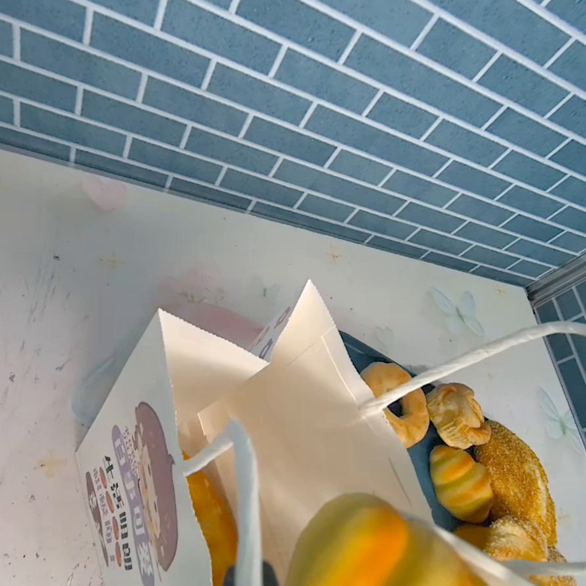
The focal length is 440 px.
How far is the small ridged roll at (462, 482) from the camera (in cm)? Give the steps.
True span ≈ 6.5 cm
Opposite edges: (435, 488), (489, 477)
Apparent span = √((489 - 435)² + (488 - 477)²) = 55 px
Depth = focal length × true span / apparent span = 440 × 6.5 / 55 = 52.0 cm
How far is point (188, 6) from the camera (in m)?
0.411
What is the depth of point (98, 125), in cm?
51.0
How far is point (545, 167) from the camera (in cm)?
62.7
